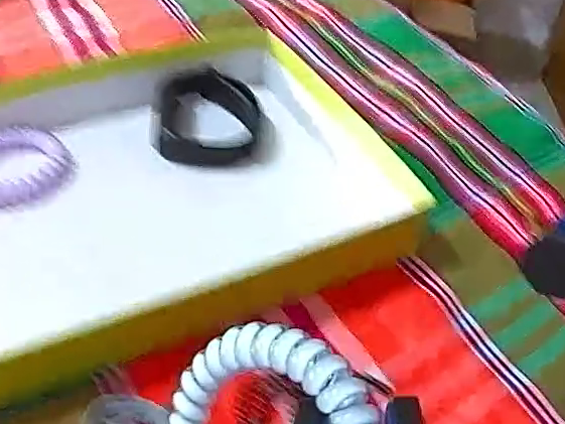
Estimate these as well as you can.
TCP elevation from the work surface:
0.078 m.
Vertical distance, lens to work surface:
0.195 m.
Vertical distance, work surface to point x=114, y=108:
0.000 m.
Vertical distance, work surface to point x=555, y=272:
0.081 m.
